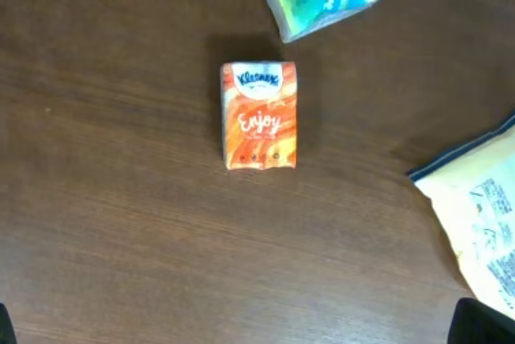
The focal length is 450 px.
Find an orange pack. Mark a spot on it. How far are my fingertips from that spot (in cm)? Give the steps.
Where the fingertips would meet: pixel (232, 326), depth ≈ 9.5 cm
Orange pack: pixel (259, 84), depth ≈ 30.8 cm
Ahead = object depth - fingertip depth = 30.8 - 9.5 = 21.3 cm
Right of the fingertips ≈ 1.7 cm
Down from the fingertips ≈ -9.2 cm
Distance = √(ahead² + right² + down²) = √(21.3² + 1.7² + (-9.2)²) = 23.3 cm
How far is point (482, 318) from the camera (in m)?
0.084
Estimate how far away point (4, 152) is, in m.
0.321
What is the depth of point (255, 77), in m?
0.308
